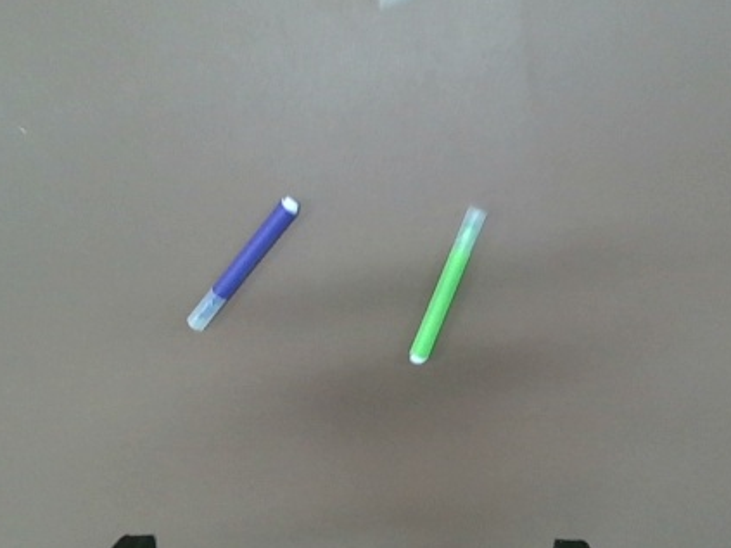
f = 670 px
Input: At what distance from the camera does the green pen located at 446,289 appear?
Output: That's 53 centimetres.
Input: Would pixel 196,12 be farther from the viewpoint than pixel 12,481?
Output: nope
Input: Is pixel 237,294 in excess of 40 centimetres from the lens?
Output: yep
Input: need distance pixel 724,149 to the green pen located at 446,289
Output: It's about 24 centimetres.
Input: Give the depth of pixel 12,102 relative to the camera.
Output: I'd say 53 centimetres.
